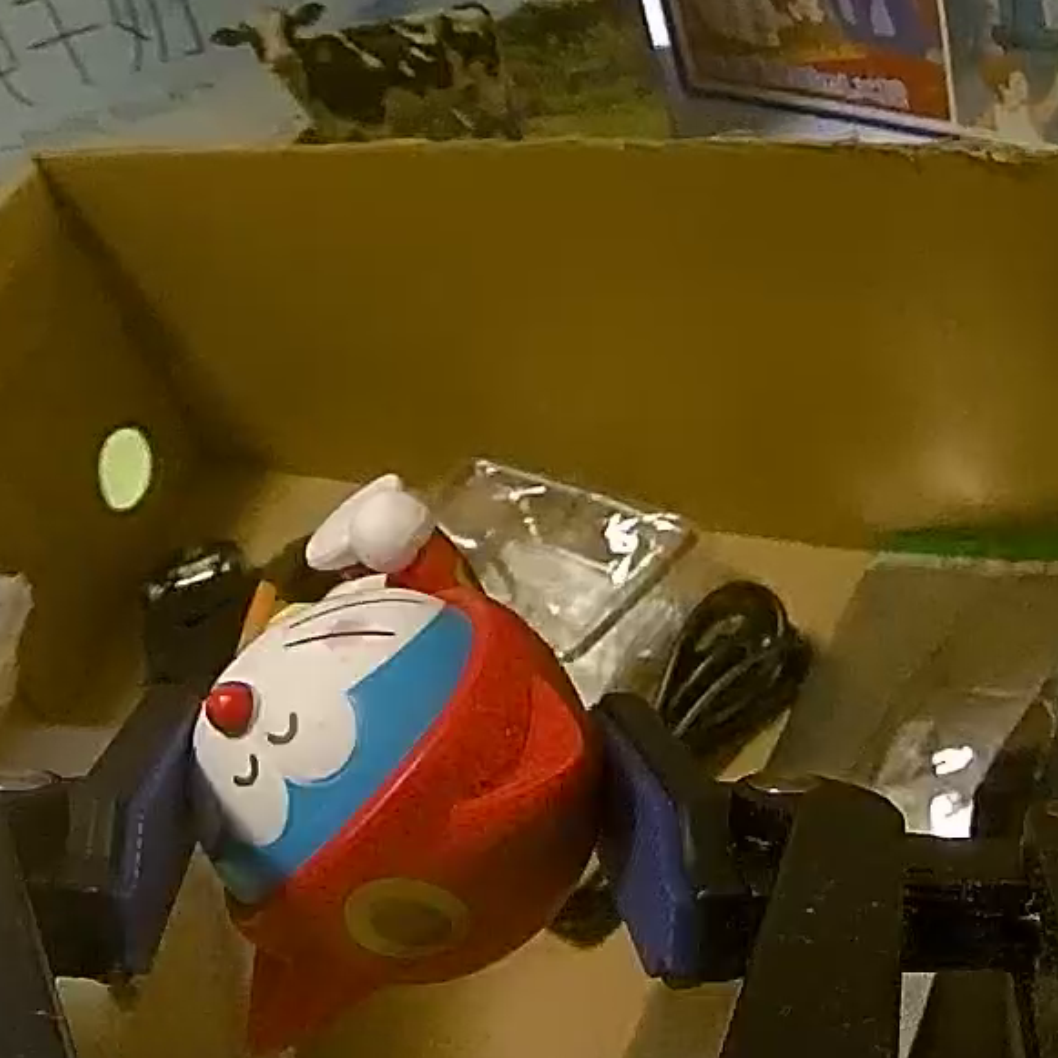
**Question:** Hey, how wide's the red-and-white cartoon cat figurine near (x=388, y=776)? (Unit: inches) Tell me briefly.
**Answer:** Looks like 1.5 inches.

**Question:** Compute the depth of the red-and-white cartoon cat figurine near (x=388, y=776) in camera coordinates. (Unit: inches) Tell me briefly.
**Answer:** Somewhere near 4.6 inches.

